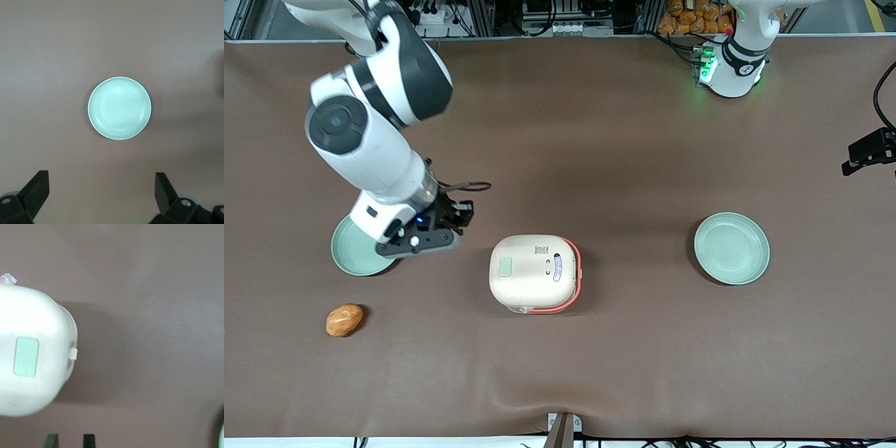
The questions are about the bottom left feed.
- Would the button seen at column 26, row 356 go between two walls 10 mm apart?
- no
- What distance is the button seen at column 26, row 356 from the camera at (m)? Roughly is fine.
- about 0.28 m
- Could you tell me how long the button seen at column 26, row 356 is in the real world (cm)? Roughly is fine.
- about 4 cm
